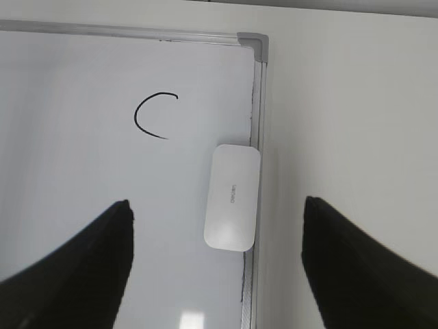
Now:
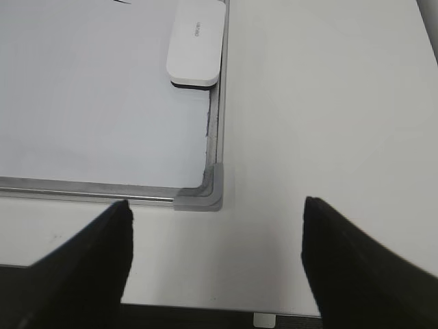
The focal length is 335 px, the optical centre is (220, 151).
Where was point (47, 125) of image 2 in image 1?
hidden
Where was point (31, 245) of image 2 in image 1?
out of view
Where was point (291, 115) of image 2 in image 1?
hidden
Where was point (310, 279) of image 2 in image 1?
on the gripper
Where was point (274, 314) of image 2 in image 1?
out of view
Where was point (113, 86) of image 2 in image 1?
[156, 246]
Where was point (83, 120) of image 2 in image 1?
[131, 287]
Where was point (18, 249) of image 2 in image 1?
out of view
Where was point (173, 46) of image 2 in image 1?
[209, 210]
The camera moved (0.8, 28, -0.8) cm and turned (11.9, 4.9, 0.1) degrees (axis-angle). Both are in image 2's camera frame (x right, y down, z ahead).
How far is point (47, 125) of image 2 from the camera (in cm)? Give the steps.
Same point in image 1: hidden, so can't triangulate
Depth: about 36.3 cm
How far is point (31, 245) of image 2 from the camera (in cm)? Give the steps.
Same point in image 1: out of view, so can't triangulate
Depth: about 31.0 cm
